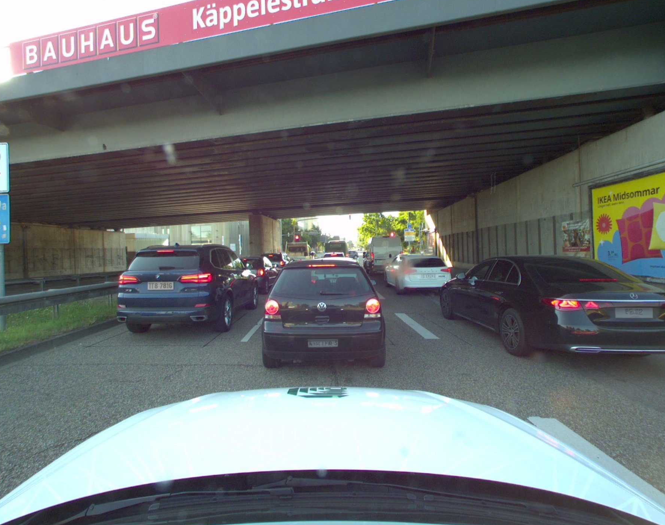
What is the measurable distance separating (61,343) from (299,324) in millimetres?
4681

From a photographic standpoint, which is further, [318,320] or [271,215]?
[271,215]

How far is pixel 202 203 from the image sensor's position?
24355 mm

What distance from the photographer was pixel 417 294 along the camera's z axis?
42.5 feet

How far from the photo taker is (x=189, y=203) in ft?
77.2

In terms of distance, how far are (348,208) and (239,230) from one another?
47.6 metres

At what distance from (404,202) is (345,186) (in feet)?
31.1

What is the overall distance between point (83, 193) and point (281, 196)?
1092 centimetres

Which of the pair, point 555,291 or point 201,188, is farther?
point 201,188

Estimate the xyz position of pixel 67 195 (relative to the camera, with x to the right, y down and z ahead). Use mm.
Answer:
(-14555, -3613, 18942)

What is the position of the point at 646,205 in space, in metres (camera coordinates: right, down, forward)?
(7.79, -1.43, 9.47)

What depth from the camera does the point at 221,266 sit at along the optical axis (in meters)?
6.54

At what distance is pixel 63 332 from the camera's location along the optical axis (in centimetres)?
646

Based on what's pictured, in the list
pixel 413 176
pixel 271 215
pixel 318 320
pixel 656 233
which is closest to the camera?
pixel 318 320

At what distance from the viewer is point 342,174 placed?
1713cm

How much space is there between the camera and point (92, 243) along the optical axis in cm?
3660

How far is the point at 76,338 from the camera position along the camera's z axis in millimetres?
6512

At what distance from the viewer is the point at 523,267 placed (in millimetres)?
5682

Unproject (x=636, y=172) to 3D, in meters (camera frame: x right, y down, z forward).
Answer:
(7.73, -2.27, 9.65)

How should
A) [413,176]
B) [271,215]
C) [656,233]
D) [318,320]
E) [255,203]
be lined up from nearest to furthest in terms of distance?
[318,320] < [656,233] < [413,176] < [255,203] < [271,215]

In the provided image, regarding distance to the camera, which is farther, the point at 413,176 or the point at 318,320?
the point at 413,176

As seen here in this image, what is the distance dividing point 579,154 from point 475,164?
422 centimetres

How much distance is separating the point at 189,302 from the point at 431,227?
2871 cm
